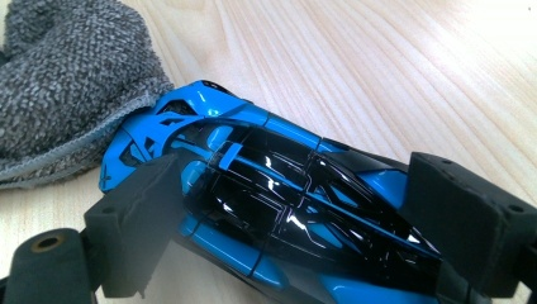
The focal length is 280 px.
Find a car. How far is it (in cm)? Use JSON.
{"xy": [291, 219], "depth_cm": 8.6}
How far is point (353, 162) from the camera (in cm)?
9.9
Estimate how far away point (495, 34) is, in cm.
17.6
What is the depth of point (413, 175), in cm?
7.9
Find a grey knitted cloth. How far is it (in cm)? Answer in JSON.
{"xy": [82, 75], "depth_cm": 10.9}
